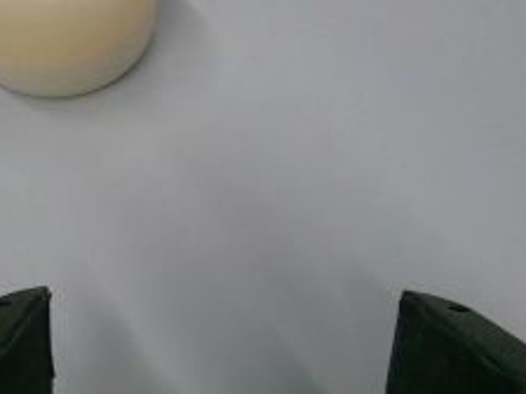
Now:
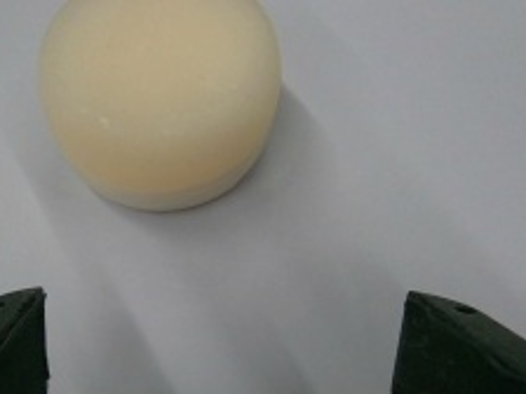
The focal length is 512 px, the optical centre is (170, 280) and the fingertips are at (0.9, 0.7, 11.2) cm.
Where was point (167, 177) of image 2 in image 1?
[55, 49]
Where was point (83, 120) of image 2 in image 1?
out of view
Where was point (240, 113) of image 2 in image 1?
out of view
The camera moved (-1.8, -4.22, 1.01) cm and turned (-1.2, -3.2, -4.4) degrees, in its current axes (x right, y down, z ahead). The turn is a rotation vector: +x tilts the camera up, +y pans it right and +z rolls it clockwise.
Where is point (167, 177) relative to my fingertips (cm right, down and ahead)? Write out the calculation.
In image 1: (55, 49)
Lens distortion: small
Corrected for the turn = (55, 49) rotated by (1.2, 3.2, 4.4) degrees = (102, 31)
Disparity in y = 31 − 177 = -146 px
Pixels from centre = 31 − 280 = -249 px
Depth = (focal length × move down − pixels from centre × move ahead) ÷ disparity = (512 × (-4.22) − (-249) × 1.01) ÷ (-146) = (-2160.64 − (-251.49)) ÷ (-146) = -1909.15 ÷ (-146) = 13.1 cm
Right of the camera = (x − centre x) × depth ÷ focal length = (167 − 170) × 13.1 ÷ 512 = -0.1 cm
Down from the camera = (y − centre y) × depth ÷ focal length = (177 − 280) × 13.1 ÷ 512 = -2.6 cm
Offset = (right, down, depth) − fingertips = (-0.1, -2.6, 13.1) − (0.9, 0.7, 11.2) = (-1.0, -3.3, 1.9) cm
Between the fingers? no
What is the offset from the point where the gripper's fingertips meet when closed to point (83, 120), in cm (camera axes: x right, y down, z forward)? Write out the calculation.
In image 1: out of view, so can't triangulate
Estimated depth ≈ 12.4 cm
Right of the camera = (x − centre x) × depth ÷ focal length = (83 − 170) × 12.4 ÷ 512 = -2.1 cm
Down from the camera = (y − centre y) × depth ÷ focal length = (120 − 280) × 12.4 ÷ 512 = -3.9 cm
Offset = (right, down, depth) − fingertips = (-2.1, -3.9, 12.4) − (0.9, 0.7, 11.2) = (-3.0, -4.6, 1.2) cm
Between the fingers? no
